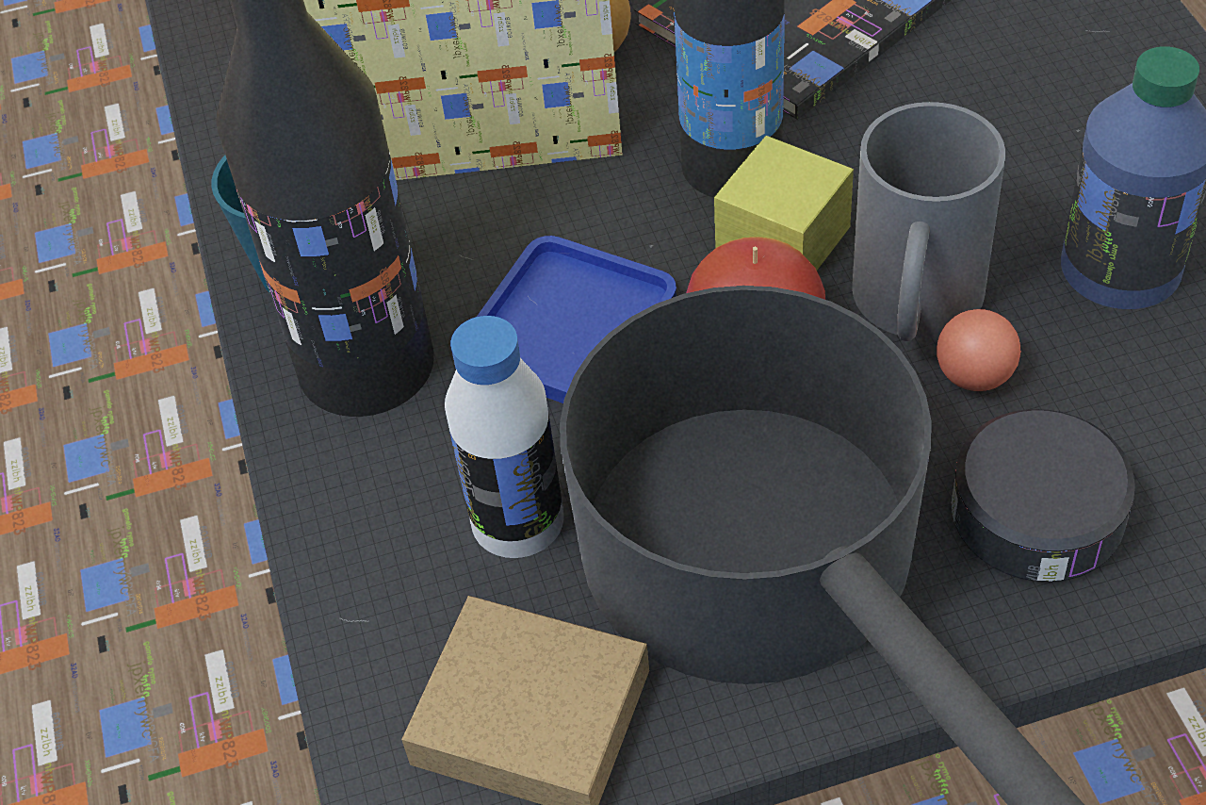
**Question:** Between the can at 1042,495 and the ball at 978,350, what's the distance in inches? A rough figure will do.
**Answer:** Approximately 4 inches

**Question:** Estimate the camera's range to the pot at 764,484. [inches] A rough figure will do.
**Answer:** Approximately 35 inches

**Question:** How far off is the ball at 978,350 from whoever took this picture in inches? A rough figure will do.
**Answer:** Approximately 35 inches

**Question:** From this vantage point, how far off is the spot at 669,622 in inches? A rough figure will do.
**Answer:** Approximately 31 inches

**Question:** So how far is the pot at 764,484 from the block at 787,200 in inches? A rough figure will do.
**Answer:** Approximately 7 inches

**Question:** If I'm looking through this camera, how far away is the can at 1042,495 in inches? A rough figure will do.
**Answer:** Approximately 33 inches

